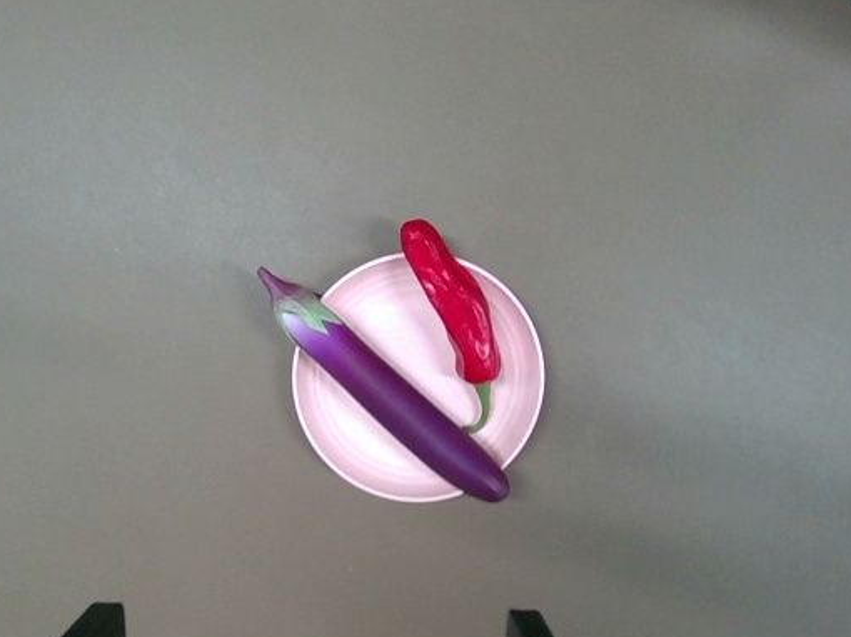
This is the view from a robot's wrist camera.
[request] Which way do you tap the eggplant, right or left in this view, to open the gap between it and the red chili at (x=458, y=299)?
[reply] Left.
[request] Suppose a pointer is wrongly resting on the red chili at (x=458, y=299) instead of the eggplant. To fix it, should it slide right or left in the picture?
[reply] Left.
